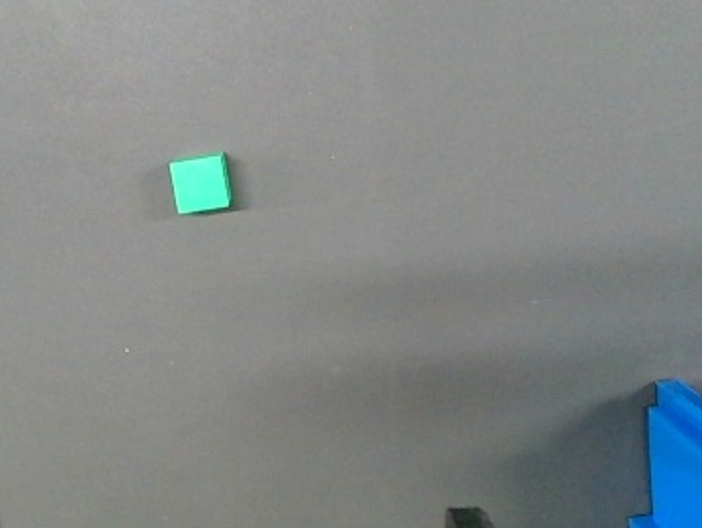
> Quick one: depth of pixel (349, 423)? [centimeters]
58.9 cm
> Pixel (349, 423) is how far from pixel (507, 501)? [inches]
5.7 in
